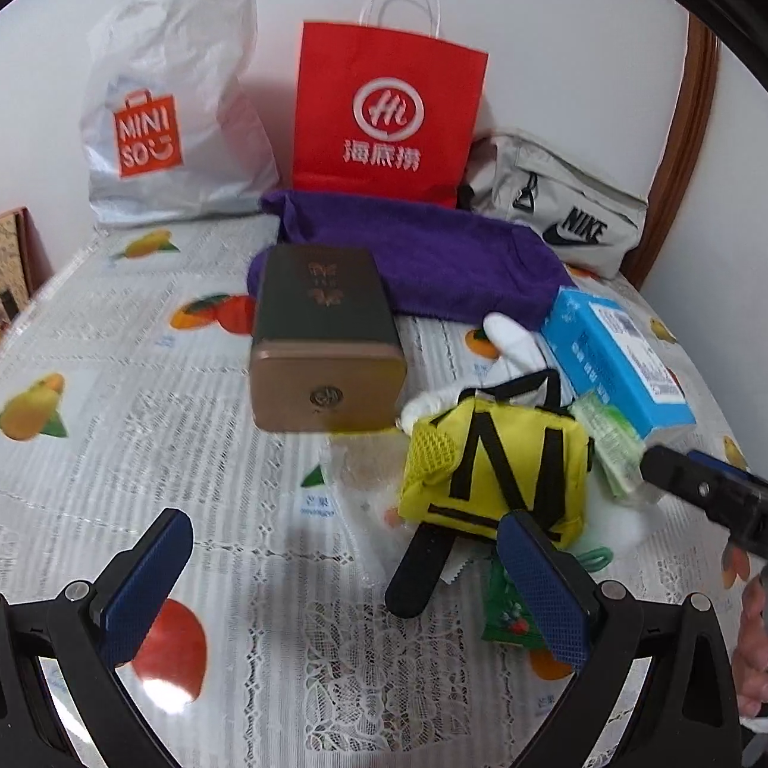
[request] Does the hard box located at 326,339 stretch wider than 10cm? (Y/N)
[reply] N
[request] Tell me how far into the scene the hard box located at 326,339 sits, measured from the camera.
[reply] about 18.0cm
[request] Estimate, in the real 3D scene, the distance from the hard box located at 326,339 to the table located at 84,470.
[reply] about 16.3cm
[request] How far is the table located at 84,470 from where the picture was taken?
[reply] about 17.6cm
